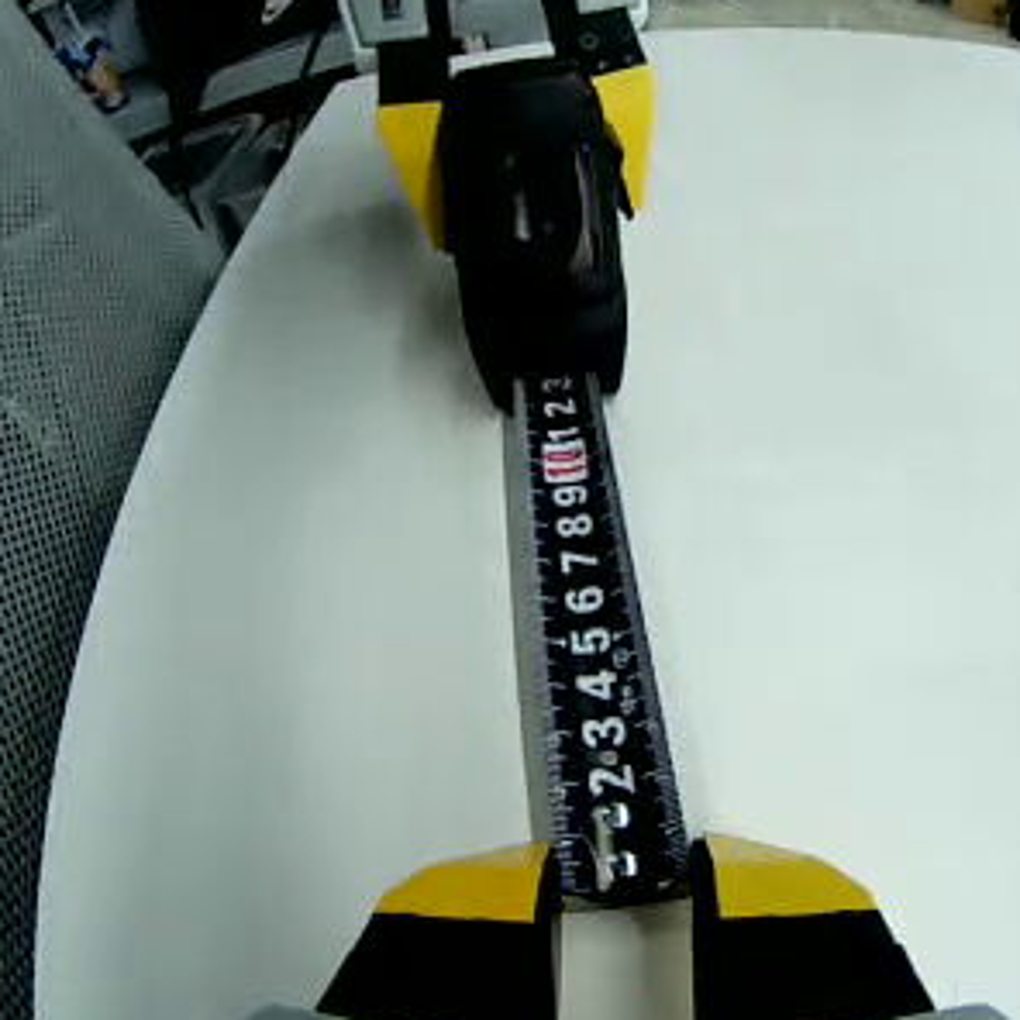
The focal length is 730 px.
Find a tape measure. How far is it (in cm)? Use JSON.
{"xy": [594, 725], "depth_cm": 13.3}
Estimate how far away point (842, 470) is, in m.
0.182
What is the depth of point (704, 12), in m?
3.063
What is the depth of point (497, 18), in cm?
83.1
